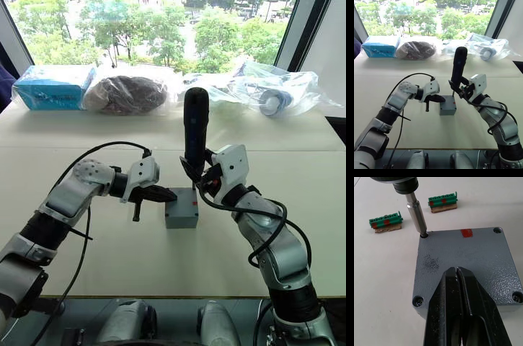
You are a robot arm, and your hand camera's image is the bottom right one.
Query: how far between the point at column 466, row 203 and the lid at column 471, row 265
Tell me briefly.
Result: About 0.167 m.
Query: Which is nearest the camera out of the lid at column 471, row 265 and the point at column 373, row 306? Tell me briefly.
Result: Closer: the lid at column 471, row 265
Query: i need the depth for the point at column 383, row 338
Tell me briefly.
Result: About 0.140 m.
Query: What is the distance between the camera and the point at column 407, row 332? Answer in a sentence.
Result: It's about 0.140 m away.
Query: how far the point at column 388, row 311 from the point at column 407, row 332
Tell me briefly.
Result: Close to 0.033 m.
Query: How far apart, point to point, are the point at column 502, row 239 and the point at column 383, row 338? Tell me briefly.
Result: Estimated: 0.148 m.
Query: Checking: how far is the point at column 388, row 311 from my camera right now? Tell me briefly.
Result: Depth: 0.154 m.
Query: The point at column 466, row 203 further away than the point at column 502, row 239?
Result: Yes.
